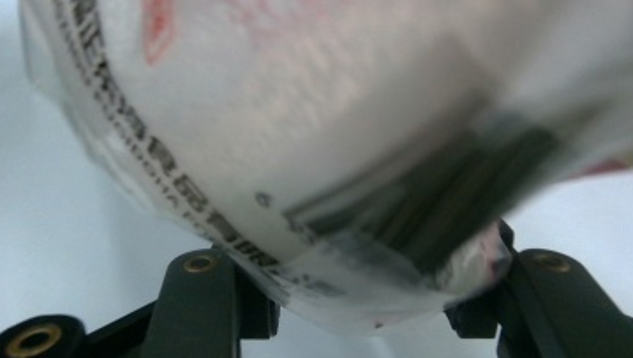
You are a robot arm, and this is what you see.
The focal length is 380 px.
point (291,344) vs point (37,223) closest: point (291,344)
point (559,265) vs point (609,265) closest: point (559,265)
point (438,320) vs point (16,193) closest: point (438,320)
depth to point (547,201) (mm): 160
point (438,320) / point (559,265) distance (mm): 76
